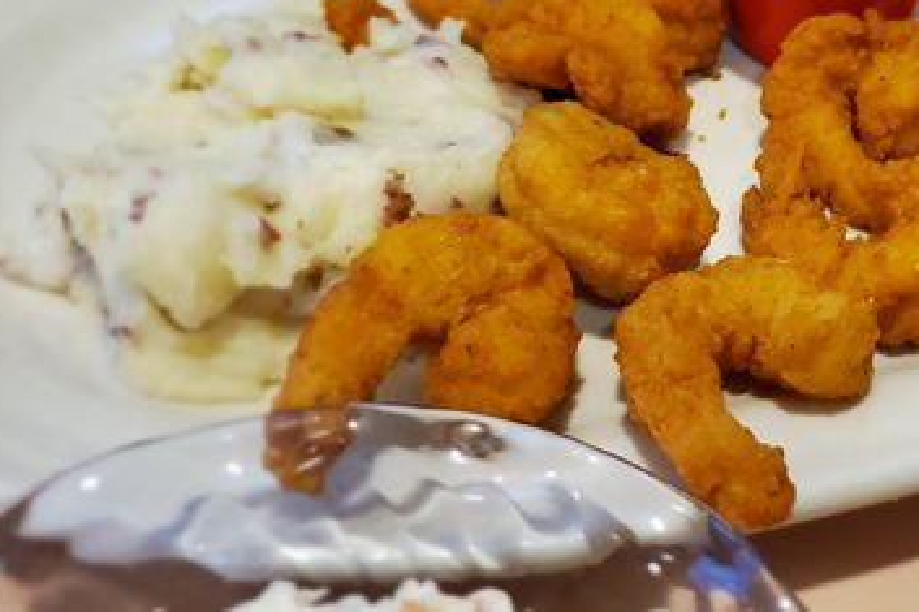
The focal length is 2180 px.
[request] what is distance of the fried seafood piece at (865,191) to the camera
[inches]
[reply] 19.1 inches or so.
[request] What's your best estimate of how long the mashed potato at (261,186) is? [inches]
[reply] About 3.9 inches, I think.
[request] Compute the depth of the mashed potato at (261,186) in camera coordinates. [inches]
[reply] I'd estimate 17.3 inches.
